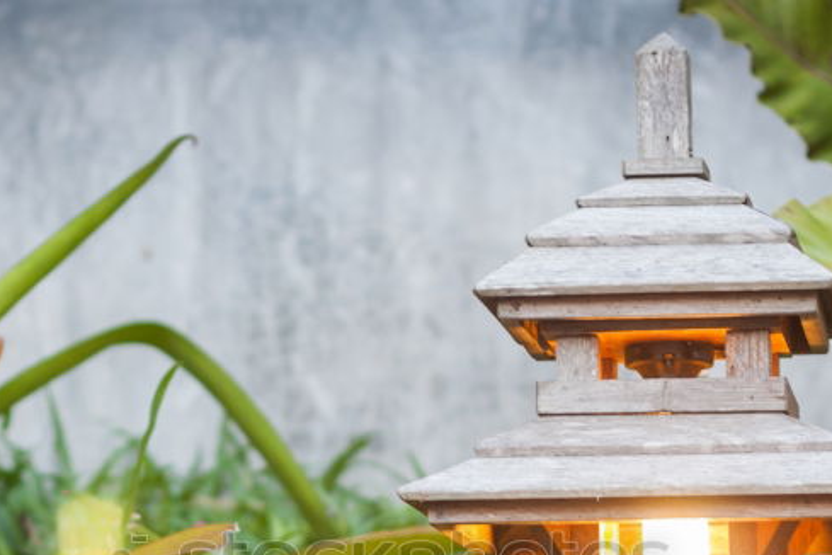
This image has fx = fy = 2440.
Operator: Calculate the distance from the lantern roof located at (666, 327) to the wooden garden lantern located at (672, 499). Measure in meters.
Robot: 0.14 m
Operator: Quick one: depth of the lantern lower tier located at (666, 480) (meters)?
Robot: 1.44 m
